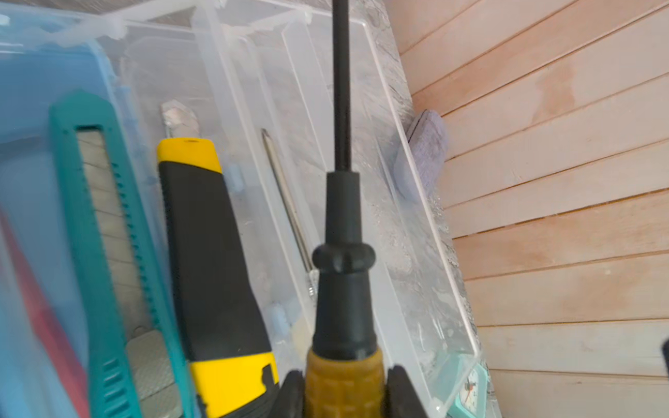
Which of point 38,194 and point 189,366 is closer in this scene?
point 189,366

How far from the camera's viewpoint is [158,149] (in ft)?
0.570

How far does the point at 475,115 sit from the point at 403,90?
0.401ft

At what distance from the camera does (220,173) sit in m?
0.185

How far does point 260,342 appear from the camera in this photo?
6.91 inches

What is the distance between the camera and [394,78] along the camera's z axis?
0.502m

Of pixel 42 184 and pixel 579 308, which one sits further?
pixel 579 308

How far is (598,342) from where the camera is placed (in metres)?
0.463

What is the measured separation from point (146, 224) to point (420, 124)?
38.4 centimetres

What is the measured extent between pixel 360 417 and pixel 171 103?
16.8 cm

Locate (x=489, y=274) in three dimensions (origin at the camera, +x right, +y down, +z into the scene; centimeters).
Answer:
(24.6, 9.7, 55.0)

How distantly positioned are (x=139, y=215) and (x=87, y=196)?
0.81 inches

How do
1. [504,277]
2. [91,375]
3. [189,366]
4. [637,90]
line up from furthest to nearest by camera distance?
[504,277], [637,90], [189,366], [91,375]

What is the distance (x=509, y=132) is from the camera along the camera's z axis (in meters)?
0.500

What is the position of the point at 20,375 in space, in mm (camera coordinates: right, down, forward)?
(-157, 77, 184)

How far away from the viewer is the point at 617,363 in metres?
0.453

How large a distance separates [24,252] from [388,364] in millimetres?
206

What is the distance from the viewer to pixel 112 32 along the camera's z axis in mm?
161

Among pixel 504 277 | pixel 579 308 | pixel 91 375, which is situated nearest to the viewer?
pixel 91 375

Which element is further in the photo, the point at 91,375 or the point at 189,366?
the point at 189,366

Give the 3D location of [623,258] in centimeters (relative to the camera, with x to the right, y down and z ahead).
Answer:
(36.5, 5.8, 43.2)

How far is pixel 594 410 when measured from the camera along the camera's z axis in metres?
0.478

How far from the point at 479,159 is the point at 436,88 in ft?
0.434
